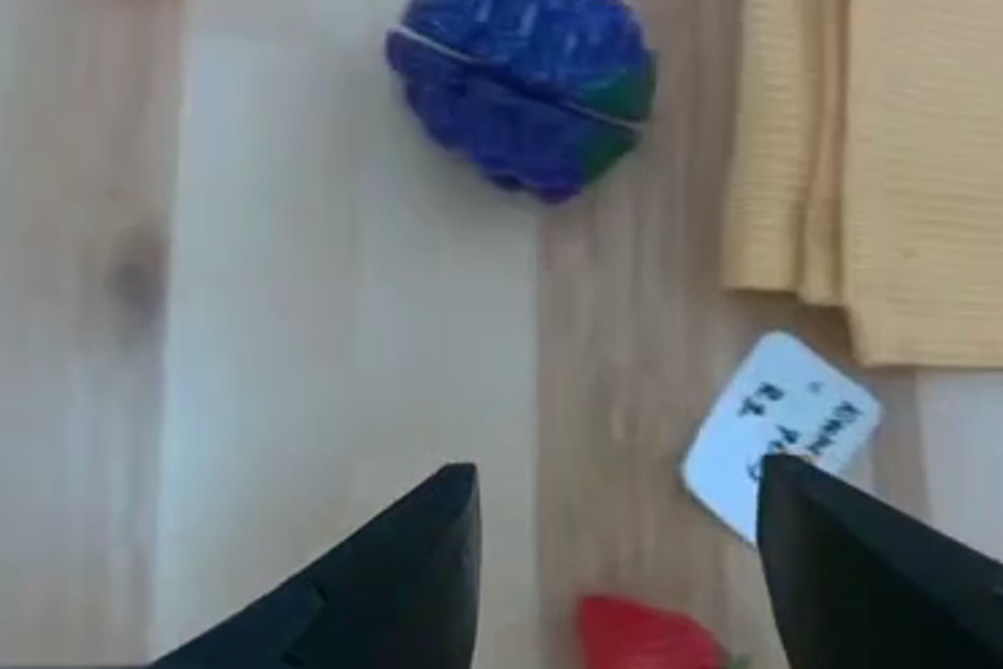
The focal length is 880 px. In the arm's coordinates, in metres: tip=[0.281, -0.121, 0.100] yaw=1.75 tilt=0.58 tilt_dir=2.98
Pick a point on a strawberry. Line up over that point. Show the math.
Strawberry: pixel (646, 664)
Going straight down, the gripper lands at: (483, 507)
Gap right in the picture ≈ 0.032 m
Gap up in the picture ≈ -0.033 m
Picture right, in the arm's axes = (cos(yaw), sin(yaw)) = (cos(1.75), sin(1.75)) = (-0.178, 0.984)
Picture up, in the arm's axes = (-sin(yaw), cos(yaw)) = (-0.984, -0.178)
Move = gap right * picture right + gap up * picture up = 0.032 * (-0.178, 0.984) + (-0.033) * (-0.984, -0.178) = (0.027, 0.037) m
Target = tip + move = (0.281, -0.121) + (0.027, 0.037) = (0.308, -0.084) m
Length of the move = sqrt(0.027^2 + 0.037^2) = 0.046 m
Lined up before moving (within 0.02 m)? 0.046 >= 0.02, so no
